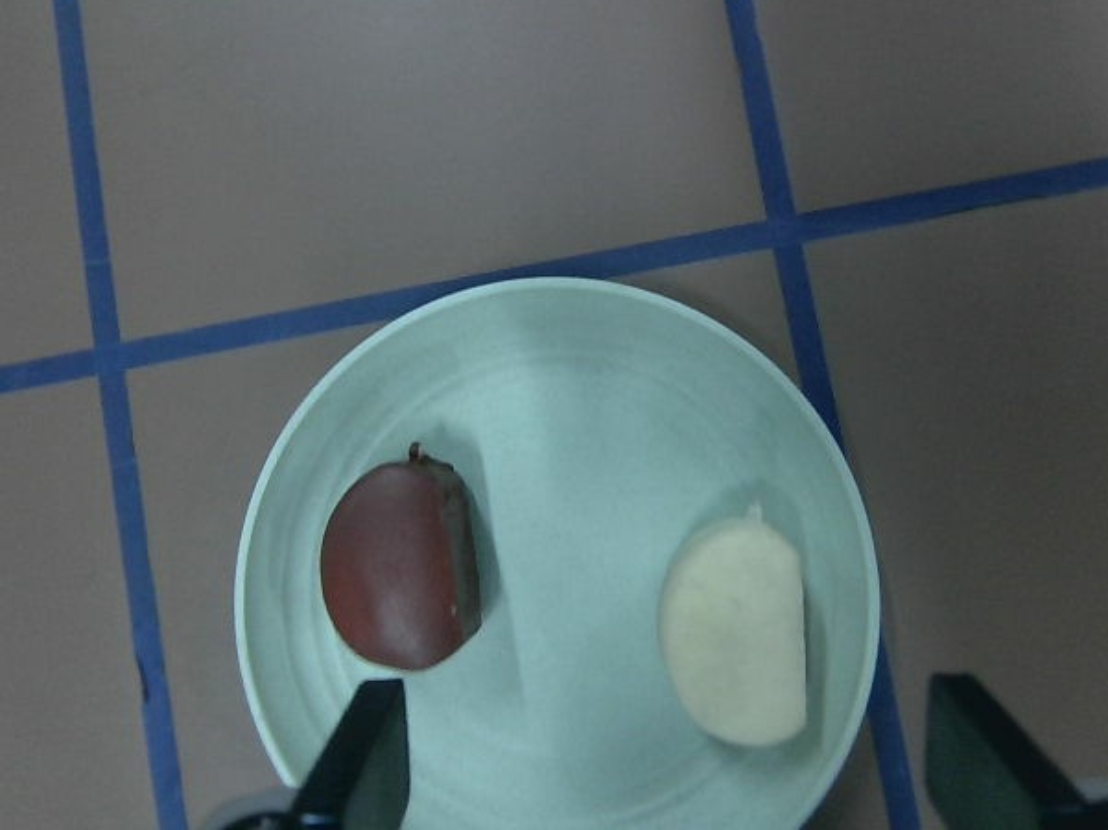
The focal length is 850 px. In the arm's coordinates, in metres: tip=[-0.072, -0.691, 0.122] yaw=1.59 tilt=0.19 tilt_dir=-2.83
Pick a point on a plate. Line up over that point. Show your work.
Plate: at (609, 423)
Spot straight below the gripper: (654, 604)
Offset right in the image ~ -0.015 m
Offset up in the image ~ 0.055 m
Image right, in the arm's axes = (cos(yaw), sin(yaw)) = (cos(1.59), sin(1.59)) = (-0.019, 1.000)
Image up, in the arm's axes = (-sin(yaw), cos(yaw)) = (-1.000, -0.019)
Move = offset right * image right + offset up * image up = -0.015 * (-0.019, 1.000) + 0.055 * (-1.000, -0.019) = (-0.055, -0.016) m
New position = tip + move = (-0.072, -0.691) + (-0.055, -0.016) = (-0.127, -0.707) m
Length of the move = sqrt((-0.055)**2 + (-0.016)**2) = 0.057 m
Lined up to begin with (within 0.02 m)? 0.057 >= 0.02, so no
